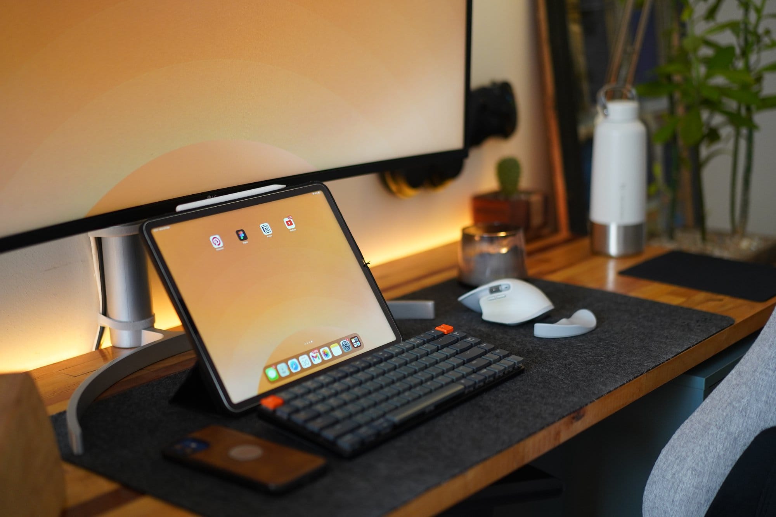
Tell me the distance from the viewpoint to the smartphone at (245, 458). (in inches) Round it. Maybe 40 inches.
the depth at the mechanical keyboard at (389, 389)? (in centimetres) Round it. About 110 centimetres from the camera.
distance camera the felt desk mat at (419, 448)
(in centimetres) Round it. Around 104 centimetres.
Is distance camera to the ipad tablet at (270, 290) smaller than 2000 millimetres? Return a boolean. True
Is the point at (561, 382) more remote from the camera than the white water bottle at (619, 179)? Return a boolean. False
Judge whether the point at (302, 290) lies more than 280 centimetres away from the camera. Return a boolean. False
